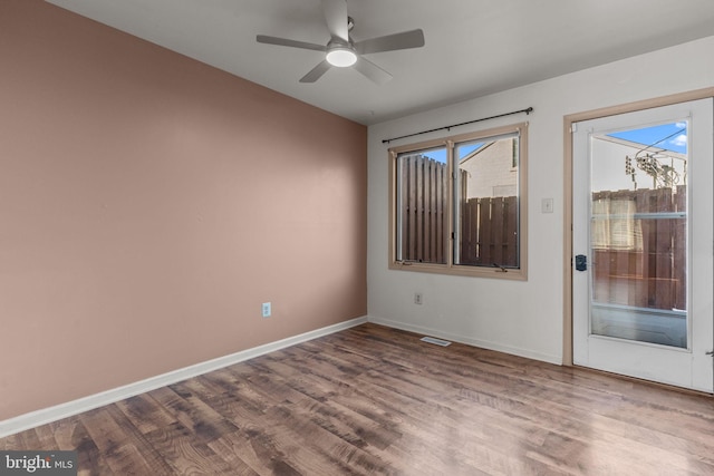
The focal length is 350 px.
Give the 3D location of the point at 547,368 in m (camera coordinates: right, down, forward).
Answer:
(1.66, 1.14, 3.01)

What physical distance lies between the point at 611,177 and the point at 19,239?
4.24 metres

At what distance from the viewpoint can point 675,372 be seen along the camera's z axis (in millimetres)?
2598

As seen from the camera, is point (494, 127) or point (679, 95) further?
point (494, 127)

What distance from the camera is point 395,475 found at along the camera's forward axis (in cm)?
167

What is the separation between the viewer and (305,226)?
378 centimetres

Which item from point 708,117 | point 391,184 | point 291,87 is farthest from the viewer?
point 391,184

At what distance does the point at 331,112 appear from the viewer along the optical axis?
4039 mm

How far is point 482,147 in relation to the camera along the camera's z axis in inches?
145

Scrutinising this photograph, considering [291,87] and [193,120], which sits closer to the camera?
[193,120]

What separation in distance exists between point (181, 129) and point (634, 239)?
3.75 metres

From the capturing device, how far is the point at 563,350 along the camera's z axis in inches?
121

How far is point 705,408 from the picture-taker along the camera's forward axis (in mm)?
2307

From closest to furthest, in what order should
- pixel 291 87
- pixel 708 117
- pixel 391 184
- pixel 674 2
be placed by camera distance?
1. pixel 674 2
2. pixel 708 117
3. pixel 291 87
4. pixel 391 184

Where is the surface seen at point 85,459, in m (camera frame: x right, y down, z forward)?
(-1.40, 1.15, 1.78)

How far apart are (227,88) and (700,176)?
3797 mm

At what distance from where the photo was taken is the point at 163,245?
2.67 metres

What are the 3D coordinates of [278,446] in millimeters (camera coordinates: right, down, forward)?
(-435, 1154, 1912)

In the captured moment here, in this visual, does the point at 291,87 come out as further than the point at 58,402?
Yes

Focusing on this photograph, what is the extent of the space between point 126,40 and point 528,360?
418 centimetres

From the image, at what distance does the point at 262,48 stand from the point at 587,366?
3.74 metres

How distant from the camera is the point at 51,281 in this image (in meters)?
2.17

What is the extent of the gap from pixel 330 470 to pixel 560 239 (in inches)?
105
